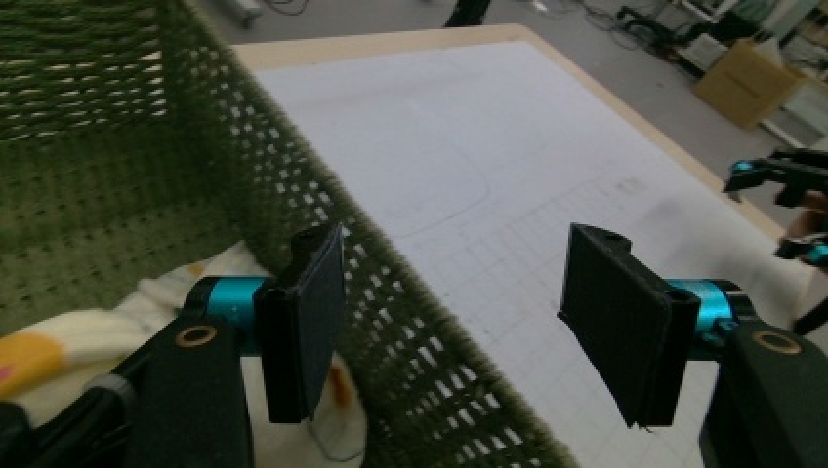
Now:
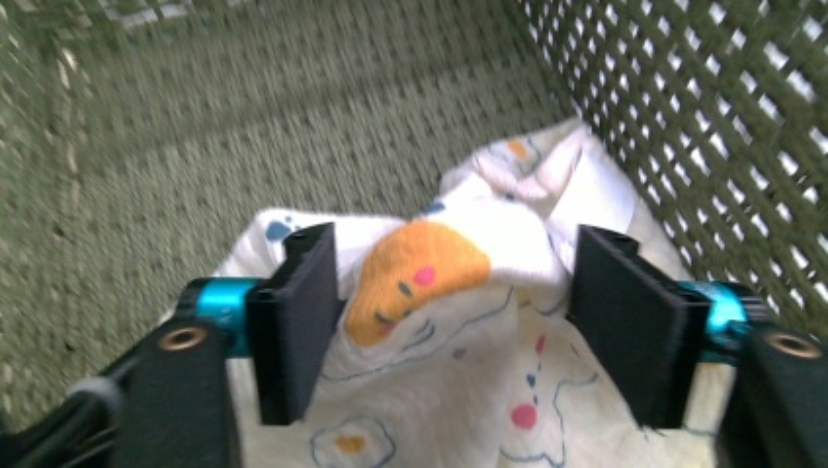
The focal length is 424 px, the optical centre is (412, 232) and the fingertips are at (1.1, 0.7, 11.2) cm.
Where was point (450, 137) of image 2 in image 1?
[137, 268]
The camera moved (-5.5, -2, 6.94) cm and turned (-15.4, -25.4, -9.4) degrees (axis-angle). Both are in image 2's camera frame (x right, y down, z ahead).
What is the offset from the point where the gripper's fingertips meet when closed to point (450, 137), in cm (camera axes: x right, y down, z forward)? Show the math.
Match in image 1: (137, 268)
Lens distortion: small
Corrected for the turn = (137, 268) rotated by (15.4, 25.4, 9.4) degrees = (359, 130)
Disparity in x = 359 - 450 = -91 px
Pixels from centre = 359 - 412 = -53 px
Depth = (focal length * move right - pixels from centre * move ahead) / disparity = (424 * (-5.5) - (-53) * 6.94) / (-91) = (-2332 - (-367.82)) / (-91) = -1964.18 / (-91) = 21.6 cm
Right of the camera = (x - centre x) * depth / focal length = (450 - 412) * 21.6 / 424 = 1.9 cm
Down from the camera = (y - centre y) * depth / focal length = (137 - 232) * 21.6 / 424 = -4.8 cm
Offset = (right, down, depth) - fingertips = (1.9, -4.8, 21.6) - (1.1, 0.7, 11.2) = (0.8, -5.5, 10.4) cm
Between the fingers? no
